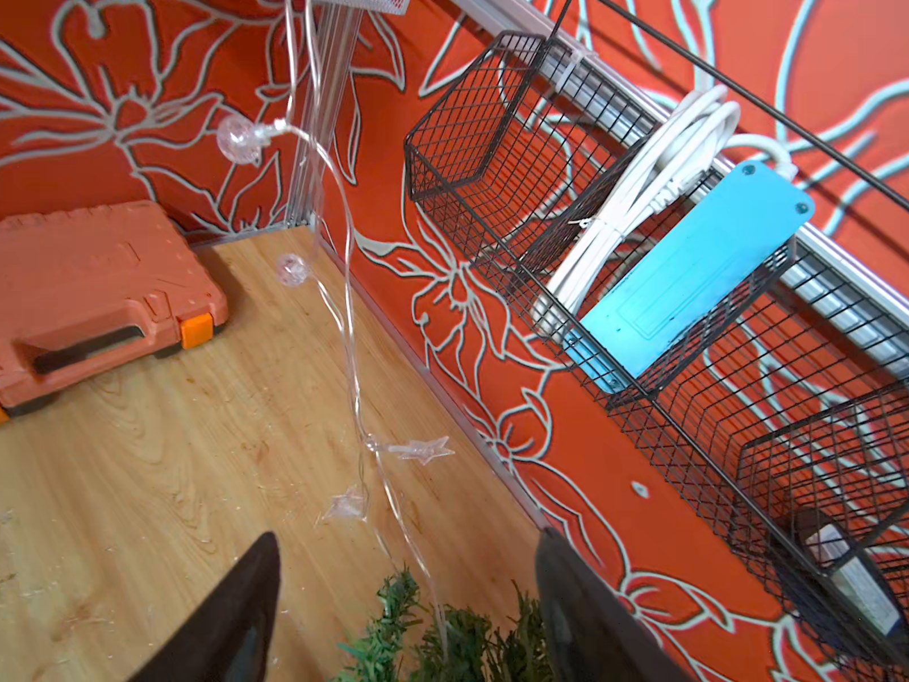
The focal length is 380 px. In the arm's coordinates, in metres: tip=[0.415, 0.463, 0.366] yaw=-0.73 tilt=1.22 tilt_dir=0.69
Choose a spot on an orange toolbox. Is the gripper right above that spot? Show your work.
Orange toolbox: pixel (36, 319)
Spot straight below the gripper: (259, 655)
Error right in the picture: about -0.270 m
Error up in the picture: about 0.221 m
Picture right, in the arm's axes = (cos(yaw), sin(yaw)) = (cos(-0.73), sin(-0.73)) = (0.745, -0.667)
Picture up, in the arm's axes = (-sin(yaw), cos(yaw)) = (0.667, 0.745)
Move = error right * picture right + error up * picture up = -0.270 * (0.745, -0.667) + 0.221 * (0.667, 0.745) = (-0.054, 0.345) m
Target = tip + move = (0.415, 0.463) + (-0.054, 0.345) = (0.361, 0.808) m
Distance to move = sqrt((-0.054)^2 + 0.345^2) = 0.349 m
Lined up (within 0.02 m)? 0.349 >= 0.02, so no
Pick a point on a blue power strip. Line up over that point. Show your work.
Blue power strip: pixel (689, 265)
Spot straight below the gripper: (259, 655)
Error right in the picture: about 0.185 m
Error up in the picture: about 0.171 m
Picture right, in the arm's axes = (cos(yaw), sin(yaw)) = (cos(-0.73), sin(-0.73)) = (0.745, -0.667)
Picture up, in the arm's axes = (-sin(yaw), cos(yaw)) = (0.667, 0.745)
Move = error right * picture right + error up * picture up = 0.185 * (0.745, -0.667) + 0.171 * (0.667, 0.745) = (0.252, 0.004) m
Target = tip + move = (0.415, 0.463) + (0.252, 0.004) = (0.667, 0.467) m
Distance to move = sqrt(0.252^2 + 0.004^2) = 0.252 m
Lined up to begin with (within 0.02 m)? 0.252 >= 0.02, so no
